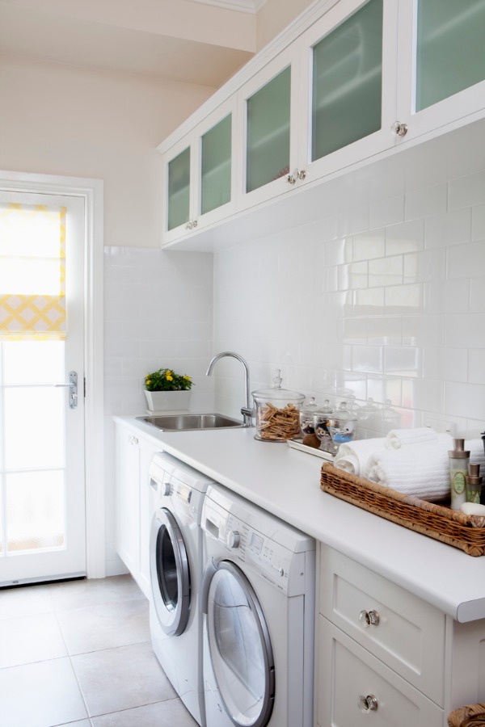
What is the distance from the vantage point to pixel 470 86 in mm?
1343

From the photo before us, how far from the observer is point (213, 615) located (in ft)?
6.37

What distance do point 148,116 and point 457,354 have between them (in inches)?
95.0

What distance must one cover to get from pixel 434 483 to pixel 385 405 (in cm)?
70

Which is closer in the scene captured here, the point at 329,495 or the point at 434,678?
the point at 434,678

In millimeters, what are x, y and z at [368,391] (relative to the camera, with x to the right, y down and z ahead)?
(461, 102, 2305)

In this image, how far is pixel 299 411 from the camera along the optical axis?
2.57 m

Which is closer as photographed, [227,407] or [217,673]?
[217,673]

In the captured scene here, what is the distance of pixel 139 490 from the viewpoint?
2998 mm

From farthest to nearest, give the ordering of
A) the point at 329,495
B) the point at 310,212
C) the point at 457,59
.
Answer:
the point at 310,212 > the point at 329,495 > the point at 457,59

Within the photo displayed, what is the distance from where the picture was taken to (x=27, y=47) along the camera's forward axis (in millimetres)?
3109

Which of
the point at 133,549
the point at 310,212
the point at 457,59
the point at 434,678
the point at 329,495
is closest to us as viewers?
the point at 434,678

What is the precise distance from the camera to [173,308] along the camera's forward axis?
3.62m

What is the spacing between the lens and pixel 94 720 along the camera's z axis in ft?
7.23

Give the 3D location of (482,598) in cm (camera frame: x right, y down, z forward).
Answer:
(40, 39, 104)

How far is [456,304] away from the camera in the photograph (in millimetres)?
1864

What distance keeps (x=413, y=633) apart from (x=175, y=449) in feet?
4.50

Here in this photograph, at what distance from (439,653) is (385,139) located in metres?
1.19

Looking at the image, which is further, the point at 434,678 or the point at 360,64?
the point at 360,64

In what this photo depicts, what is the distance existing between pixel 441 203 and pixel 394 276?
0.31 metres

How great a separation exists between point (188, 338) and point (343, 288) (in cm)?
141

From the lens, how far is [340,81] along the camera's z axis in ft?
5.99

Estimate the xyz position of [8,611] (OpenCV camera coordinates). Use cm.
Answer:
(-114, 121, 305)
